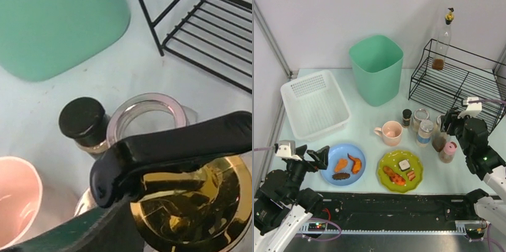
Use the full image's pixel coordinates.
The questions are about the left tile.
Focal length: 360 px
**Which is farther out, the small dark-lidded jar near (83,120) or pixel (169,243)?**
My answer is the small dark-lidded jar near (83,120).

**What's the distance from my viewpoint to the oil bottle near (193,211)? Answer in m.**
The oil bottle near (193,211) sits about 0.114 m away.

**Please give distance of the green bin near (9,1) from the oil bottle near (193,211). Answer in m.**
Somewhere around 0.348 m.

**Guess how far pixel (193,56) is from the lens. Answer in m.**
Somewhere near 0.452 m.

